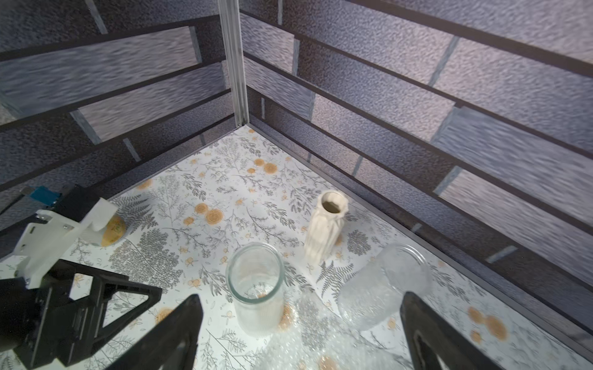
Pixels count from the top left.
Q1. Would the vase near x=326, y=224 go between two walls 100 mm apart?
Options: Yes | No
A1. Yes

